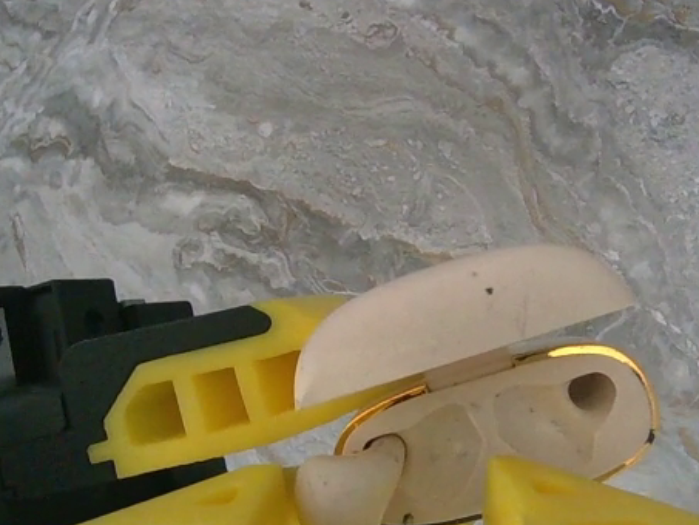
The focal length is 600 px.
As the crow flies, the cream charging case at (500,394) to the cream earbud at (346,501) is 3.0 cm.
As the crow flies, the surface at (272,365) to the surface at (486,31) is 26.3 cm.
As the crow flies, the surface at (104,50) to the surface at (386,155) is 28.0 cm.
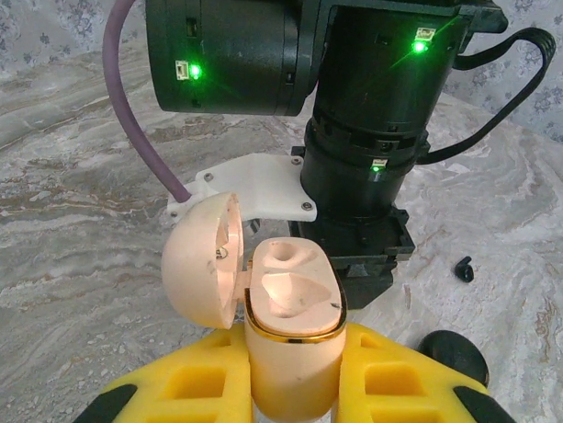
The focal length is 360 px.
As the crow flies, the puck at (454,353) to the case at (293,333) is 22.9 cm.
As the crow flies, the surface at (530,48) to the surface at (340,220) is 62.7 cm.
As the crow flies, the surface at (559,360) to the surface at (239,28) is 34.0 cm.
